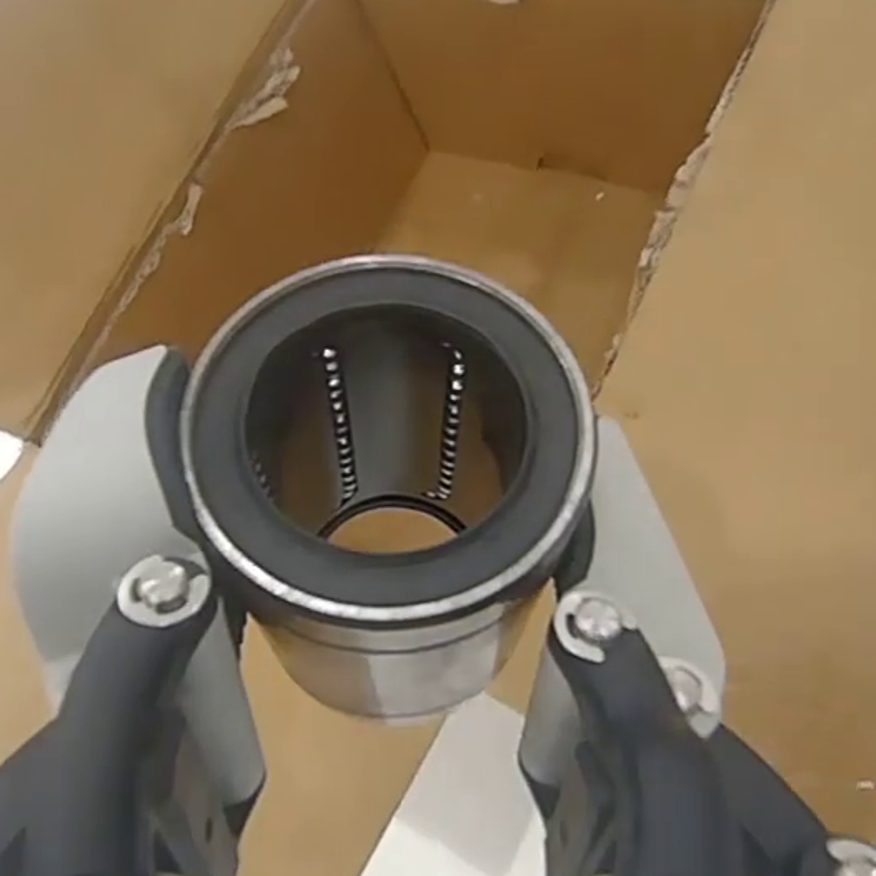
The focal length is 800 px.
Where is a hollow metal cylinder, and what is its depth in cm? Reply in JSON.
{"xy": [387, 423], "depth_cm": 13.6}
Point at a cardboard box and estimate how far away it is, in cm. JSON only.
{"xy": [786, 209], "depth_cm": 25.7}
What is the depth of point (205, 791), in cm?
9.0
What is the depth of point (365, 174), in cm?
49.7
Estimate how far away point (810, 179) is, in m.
0.256
